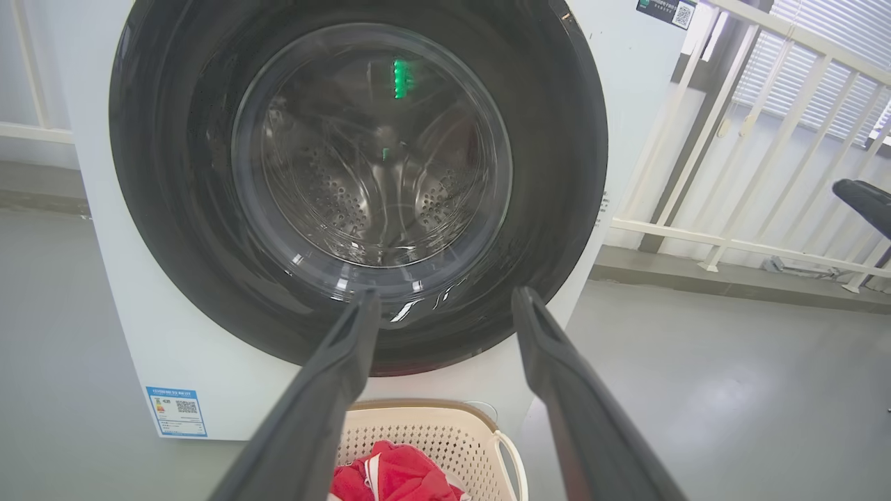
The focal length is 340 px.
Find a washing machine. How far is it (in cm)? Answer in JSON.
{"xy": [342, 147], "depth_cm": 39.4}
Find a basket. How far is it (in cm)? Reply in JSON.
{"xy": [443, 426], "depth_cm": 51.8}
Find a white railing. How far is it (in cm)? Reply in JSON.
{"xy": [787, 232], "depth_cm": 158.9}
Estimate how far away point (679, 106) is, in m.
1.293
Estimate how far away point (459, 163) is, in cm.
39.6
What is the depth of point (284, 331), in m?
0.394
